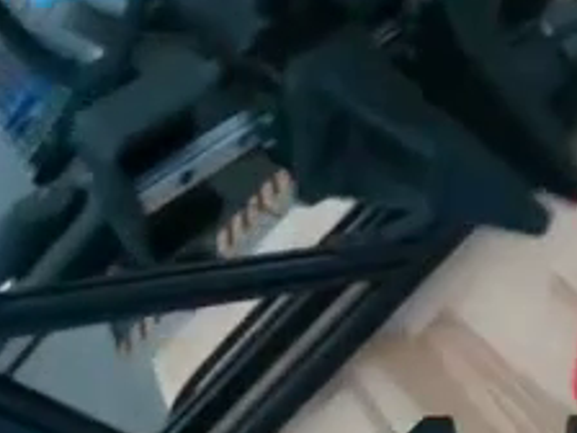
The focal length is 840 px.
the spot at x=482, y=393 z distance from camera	0.451 m
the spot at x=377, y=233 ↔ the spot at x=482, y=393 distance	0.138 m
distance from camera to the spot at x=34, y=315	0.458 m
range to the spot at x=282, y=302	0.580 m
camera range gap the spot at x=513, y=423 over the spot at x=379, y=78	0.189 m
